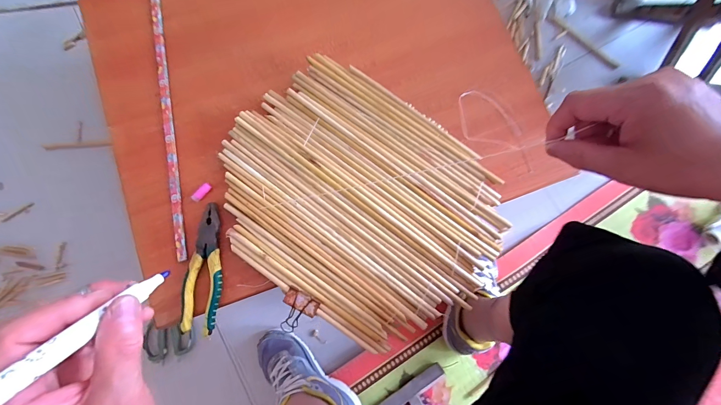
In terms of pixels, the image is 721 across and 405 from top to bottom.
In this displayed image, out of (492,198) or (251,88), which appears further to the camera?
(251,88)

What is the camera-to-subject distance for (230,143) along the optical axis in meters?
0.491

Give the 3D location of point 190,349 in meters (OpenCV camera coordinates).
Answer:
(-0.362, 0.314, 0.670)

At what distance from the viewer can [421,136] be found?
49.0 centimetres

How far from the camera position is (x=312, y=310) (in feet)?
1.470

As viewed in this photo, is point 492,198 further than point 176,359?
No

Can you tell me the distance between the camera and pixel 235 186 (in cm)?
47.9

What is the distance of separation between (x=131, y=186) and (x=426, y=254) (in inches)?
18.41

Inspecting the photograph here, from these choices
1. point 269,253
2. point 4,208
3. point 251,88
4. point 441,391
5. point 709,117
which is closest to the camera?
point 709,117

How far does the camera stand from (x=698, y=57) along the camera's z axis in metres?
0.826

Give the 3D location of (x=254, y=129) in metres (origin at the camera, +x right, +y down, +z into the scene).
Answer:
(-0.166, -0.115, 0.491)

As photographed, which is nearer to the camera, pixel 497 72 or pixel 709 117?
pixel 709 117

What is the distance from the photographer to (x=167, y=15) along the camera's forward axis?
21.87 inches

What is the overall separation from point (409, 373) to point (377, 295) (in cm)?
31.0

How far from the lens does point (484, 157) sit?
523 mm

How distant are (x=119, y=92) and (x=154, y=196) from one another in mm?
189

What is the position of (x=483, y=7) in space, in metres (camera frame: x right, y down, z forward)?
(0.216, -0.343, 0.550)

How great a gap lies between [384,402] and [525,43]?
0.902m

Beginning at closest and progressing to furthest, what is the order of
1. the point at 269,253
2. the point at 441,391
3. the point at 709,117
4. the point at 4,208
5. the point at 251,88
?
the point at 709,117
the point at 269,253
the point at 251,88
the point at 441,391
the point at 4,208

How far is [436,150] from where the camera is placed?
0.489m

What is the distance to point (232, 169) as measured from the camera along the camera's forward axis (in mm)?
483

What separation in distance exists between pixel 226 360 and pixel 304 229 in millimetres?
421

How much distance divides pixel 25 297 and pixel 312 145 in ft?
2.606
